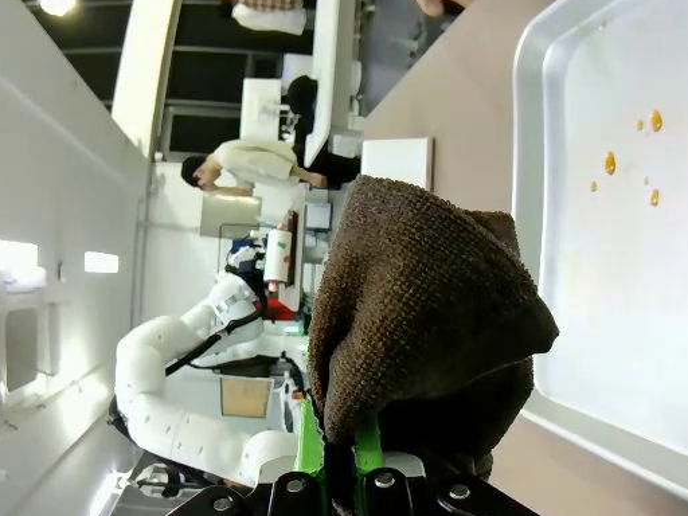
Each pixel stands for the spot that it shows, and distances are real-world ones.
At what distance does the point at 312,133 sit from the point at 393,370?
2110mm

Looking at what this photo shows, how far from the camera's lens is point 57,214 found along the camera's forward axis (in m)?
3.220

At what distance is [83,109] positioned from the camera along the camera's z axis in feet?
11.543

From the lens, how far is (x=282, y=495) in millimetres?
91

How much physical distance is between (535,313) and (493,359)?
0.63 inches

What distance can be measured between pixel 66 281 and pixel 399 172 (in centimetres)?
353.2

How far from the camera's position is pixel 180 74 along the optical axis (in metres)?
5.711

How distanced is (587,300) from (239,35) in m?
6.354

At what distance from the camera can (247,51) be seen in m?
5.847

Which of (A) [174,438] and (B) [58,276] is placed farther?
(B) [58,276]

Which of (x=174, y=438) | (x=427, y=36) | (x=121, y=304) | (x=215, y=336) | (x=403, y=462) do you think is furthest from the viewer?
(x=121, y=304)

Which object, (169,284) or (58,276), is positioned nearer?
(58,276)

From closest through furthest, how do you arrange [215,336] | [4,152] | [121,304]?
[215,336]
[4,152]
[121,304]

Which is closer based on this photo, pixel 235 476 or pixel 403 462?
pixel 403 462

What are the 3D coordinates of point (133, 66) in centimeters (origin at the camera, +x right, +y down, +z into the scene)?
(-249.4, -233.1, 524.0)

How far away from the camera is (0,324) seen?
2.407 metres

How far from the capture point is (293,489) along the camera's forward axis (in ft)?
0.311

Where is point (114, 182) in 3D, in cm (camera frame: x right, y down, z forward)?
(-227.6, -77.9, 451.3)

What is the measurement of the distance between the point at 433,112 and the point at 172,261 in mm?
5574

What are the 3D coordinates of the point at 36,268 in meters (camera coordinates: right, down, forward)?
(-2.111, 0.049, 2.934)

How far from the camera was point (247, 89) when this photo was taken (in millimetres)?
5170

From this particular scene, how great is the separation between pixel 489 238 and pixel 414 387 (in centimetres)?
4.1

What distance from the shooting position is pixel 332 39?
1919 mm
